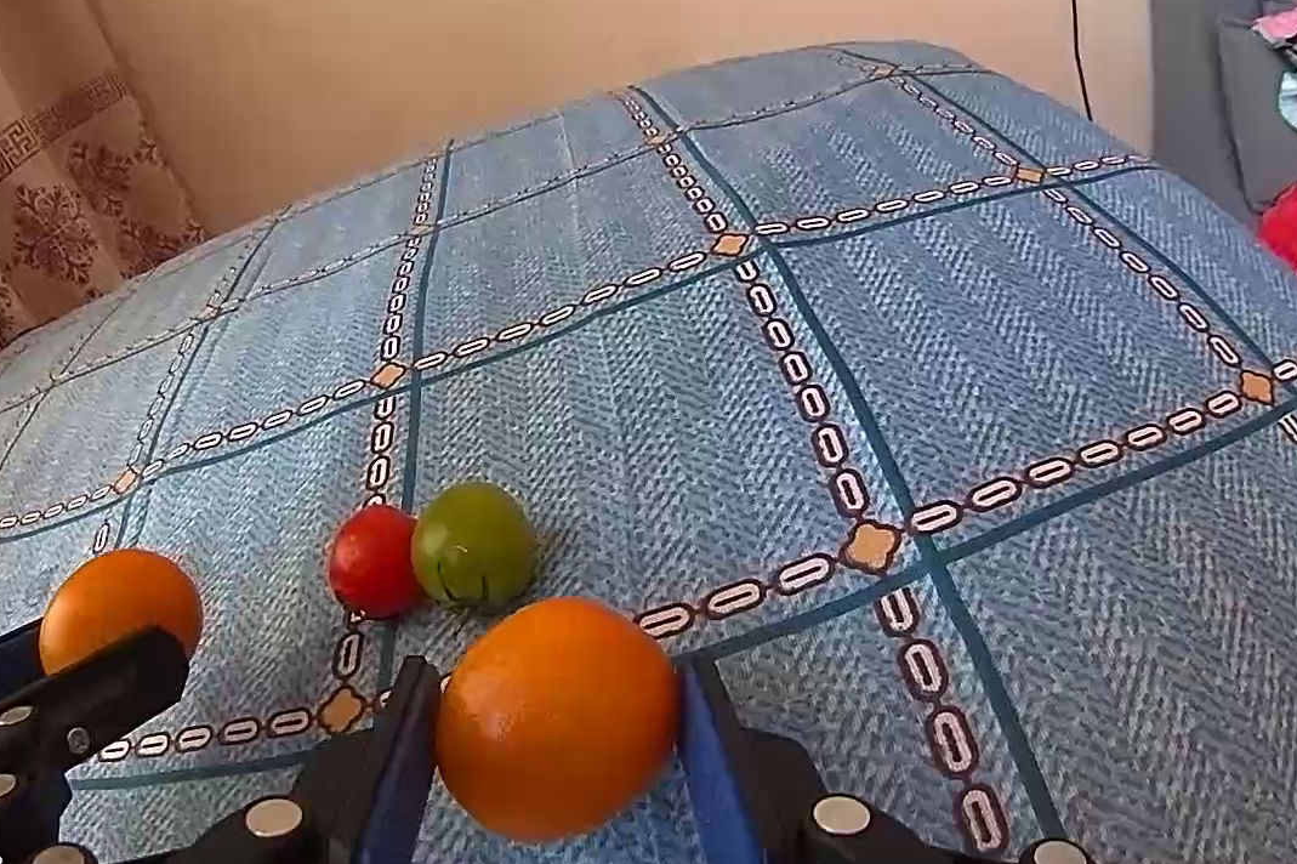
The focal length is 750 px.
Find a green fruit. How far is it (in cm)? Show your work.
Position in the image: (473, 551)
Endpoints: (410, 544), (534, 544)
Size in pixels = 534 − 410 = 124 px
Actual size ≈ 2.8 cm
Distance from the camera = focal length × actual size / size in pixels = 750 × 2.8 / 124 = 16.9 cm
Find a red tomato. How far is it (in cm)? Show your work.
Position in the image: (371, 573)
Endpoints: (366, 508), (377, 618)
Size in pixels = √((377 − 366)² + (618 − 508)²) = 111 px
Actual size ≈ 2.7 cm
Distance from the camera = focal length × actual size / size in pixels = 750 × 2.7 / 111 = 18.2 cm
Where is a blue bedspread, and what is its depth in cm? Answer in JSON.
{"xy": [843, 364], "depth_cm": 18.7}
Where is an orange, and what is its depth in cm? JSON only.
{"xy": [561, 710], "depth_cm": 10.2}
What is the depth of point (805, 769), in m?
0.08
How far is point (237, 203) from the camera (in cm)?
104.5
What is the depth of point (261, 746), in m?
0.17
